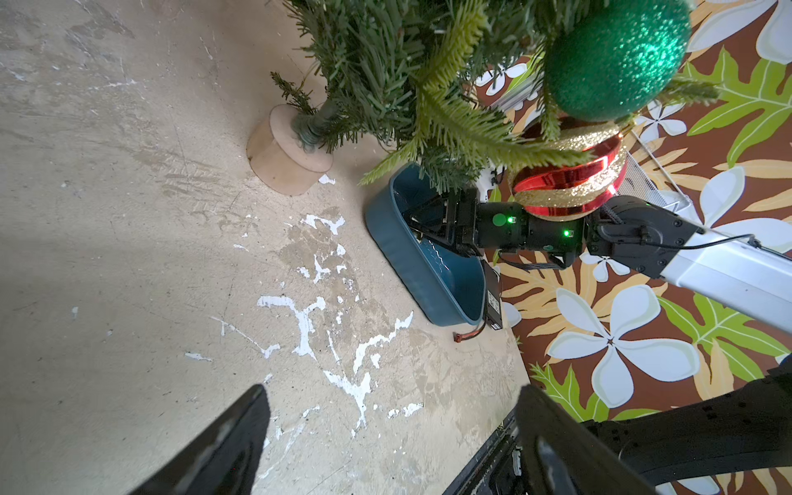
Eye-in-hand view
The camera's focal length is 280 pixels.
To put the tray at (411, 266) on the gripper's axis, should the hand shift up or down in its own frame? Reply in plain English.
In the end effector's frame, pointing straight at the tray at (411, 266) requires the gripper to move down.
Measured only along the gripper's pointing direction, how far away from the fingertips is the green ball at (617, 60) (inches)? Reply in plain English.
Close to 3.5 inches.
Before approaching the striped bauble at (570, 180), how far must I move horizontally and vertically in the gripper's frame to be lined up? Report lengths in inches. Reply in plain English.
It's 4.6 inches to the right and 1.6 inches up in the gripper's frame.
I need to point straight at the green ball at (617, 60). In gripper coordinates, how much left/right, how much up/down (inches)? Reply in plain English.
The alignment correction needed for the green ball at (617, 60) in the tool frame is 4.1 inches to the right and 4.0 inches up.
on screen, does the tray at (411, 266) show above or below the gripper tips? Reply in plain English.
In the photo, the tray at (411, 266) is above the gripper tips.
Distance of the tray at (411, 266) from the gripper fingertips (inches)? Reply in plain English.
Estimated at 11.5 inches.
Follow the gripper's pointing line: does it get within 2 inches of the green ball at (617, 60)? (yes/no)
No.
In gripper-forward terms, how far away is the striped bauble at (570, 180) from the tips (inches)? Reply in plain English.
4.7 inches forward.
